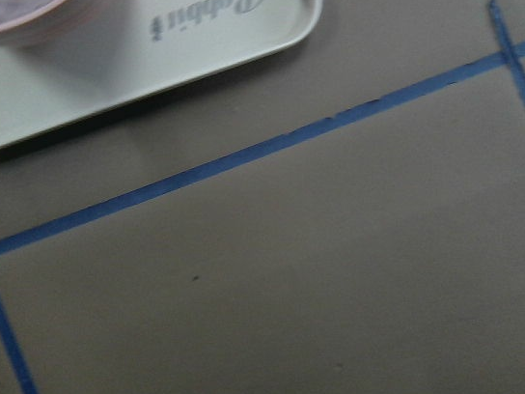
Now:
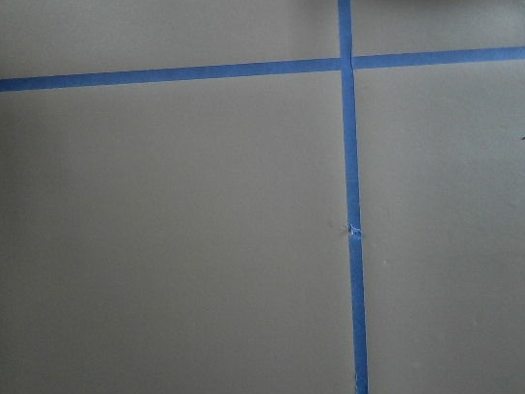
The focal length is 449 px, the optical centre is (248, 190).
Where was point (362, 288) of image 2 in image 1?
out of view
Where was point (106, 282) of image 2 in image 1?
out of view
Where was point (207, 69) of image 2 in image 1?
out of view
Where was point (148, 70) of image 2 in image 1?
out of view
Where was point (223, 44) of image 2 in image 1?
out of view
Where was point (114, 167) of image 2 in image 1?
out of view
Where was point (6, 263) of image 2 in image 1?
out of view
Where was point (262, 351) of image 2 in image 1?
out of view
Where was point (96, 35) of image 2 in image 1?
out of view
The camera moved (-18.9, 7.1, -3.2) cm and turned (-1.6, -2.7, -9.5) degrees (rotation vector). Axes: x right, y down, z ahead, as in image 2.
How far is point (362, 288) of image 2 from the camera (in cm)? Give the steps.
In image 1: out of view, so can't triangulate
Estimated depth ≈ 36.1 cm
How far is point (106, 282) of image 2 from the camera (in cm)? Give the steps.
In image 1: out of view, so can't triangulate
Estimated depth ≈ 36.6 cm
